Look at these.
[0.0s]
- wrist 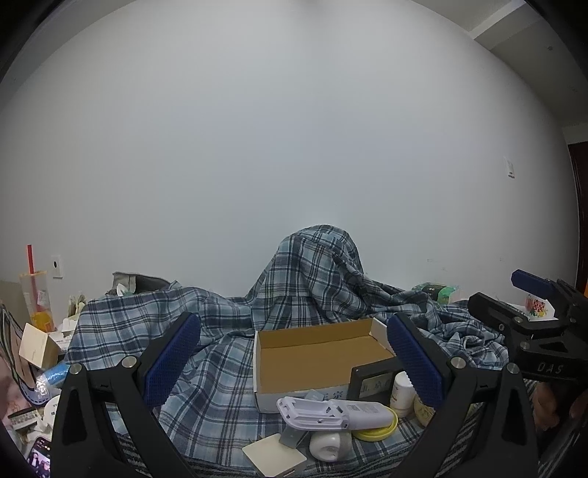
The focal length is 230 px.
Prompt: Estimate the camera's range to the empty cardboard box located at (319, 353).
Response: The camera is 38.5 cm from the empty cardboard box located at (319, 353).

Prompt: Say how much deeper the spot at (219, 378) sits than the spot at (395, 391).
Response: Something like 9.2 cm.

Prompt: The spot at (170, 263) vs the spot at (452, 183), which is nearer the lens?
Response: Should be the spot at (170, 263).

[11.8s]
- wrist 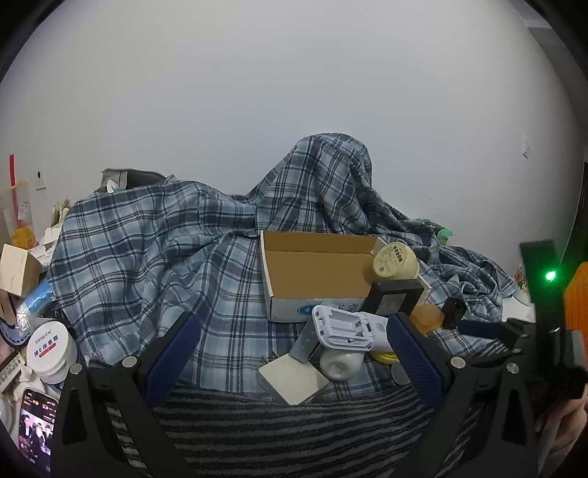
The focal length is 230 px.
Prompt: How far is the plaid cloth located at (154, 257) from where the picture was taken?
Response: That's 28.7 cm.

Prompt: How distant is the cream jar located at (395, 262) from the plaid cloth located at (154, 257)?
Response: Roughly 36.0 cm.

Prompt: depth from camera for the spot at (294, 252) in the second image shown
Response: It's 42.1 cm away.

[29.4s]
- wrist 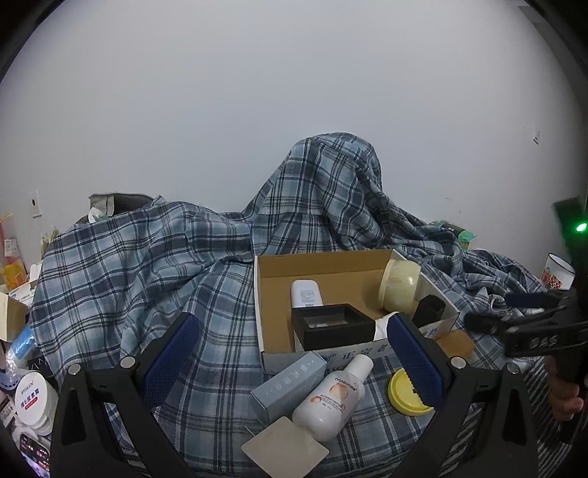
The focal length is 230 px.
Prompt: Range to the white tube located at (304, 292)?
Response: Its depth is about 29.9 cm.

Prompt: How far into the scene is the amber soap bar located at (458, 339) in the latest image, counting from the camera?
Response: 20.6 cm.

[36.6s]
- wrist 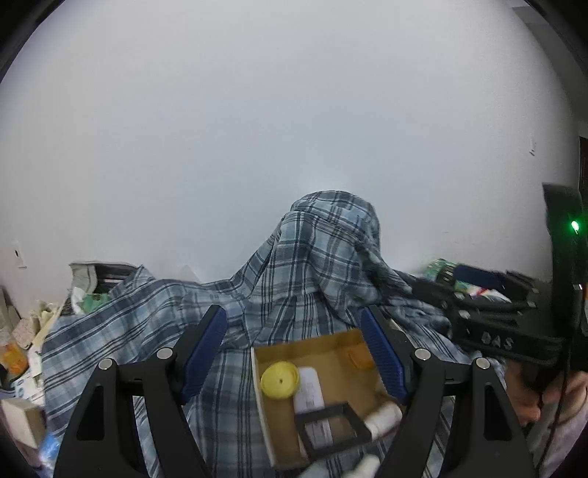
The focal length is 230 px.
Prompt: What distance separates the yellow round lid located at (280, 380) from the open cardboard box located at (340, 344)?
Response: It comes to 11.8 cm.

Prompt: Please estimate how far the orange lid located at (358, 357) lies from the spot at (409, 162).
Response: It's about 43.2 cm.

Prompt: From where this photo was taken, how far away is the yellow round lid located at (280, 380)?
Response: Depth: 27.9 cm.

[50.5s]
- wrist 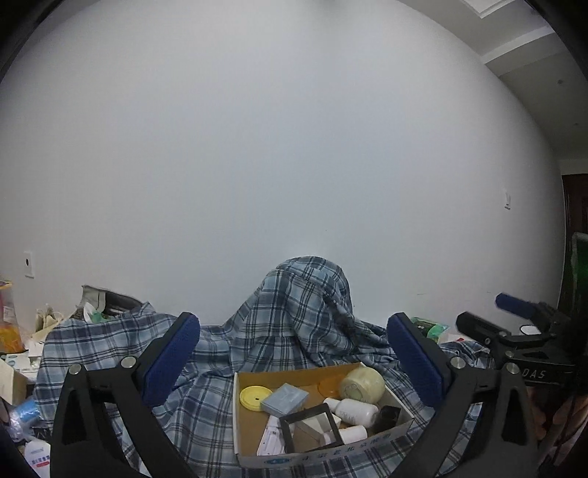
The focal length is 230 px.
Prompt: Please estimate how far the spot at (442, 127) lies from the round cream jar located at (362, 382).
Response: Straight line: 88.0 cm.

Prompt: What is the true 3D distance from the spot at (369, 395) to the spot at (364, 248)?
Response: Roughly 39.8 cm in a straight line.

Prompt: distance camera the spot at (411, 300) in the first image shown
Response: The depth is 48.3 cm.

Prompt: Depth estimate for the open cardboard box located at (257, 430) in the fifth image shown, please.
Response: 24.5 cm.

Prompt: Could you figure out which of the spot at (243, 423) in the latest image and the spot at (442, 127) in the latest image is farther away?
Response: The spot at (442, 127) in the latest image is deeper.

